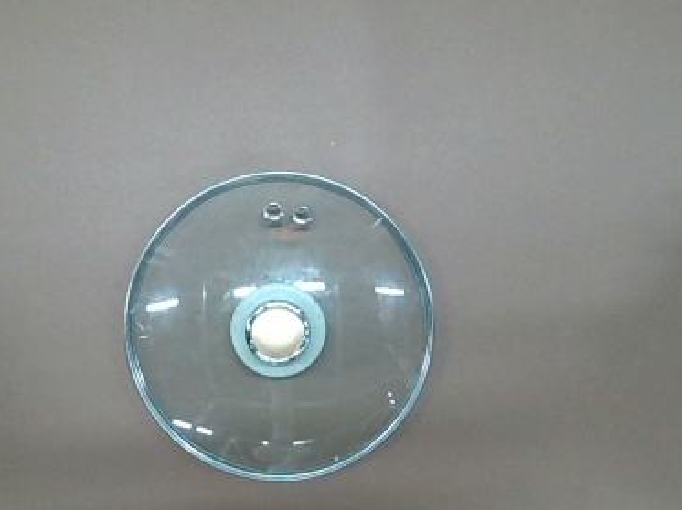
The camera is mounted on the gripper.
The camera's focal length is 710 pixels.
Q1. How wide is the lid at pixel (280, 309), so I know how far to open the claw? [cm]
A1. 23.6 cm

